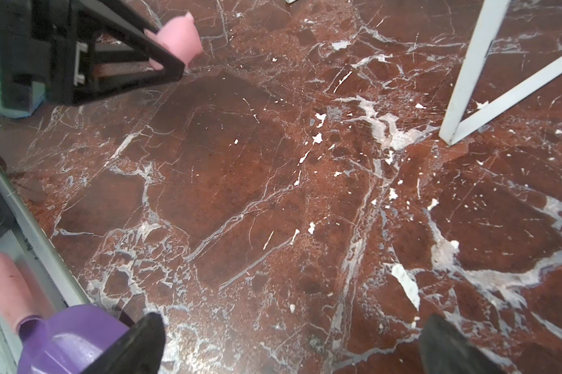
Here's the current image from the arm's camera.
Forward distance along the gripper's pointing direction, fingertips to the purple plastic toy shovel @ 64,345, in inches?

approximately 2.3 in

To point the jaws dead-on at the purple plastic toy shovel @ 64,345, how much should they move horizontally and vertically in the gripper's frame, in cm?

left by 15.4 cm / down by 10.0 cm

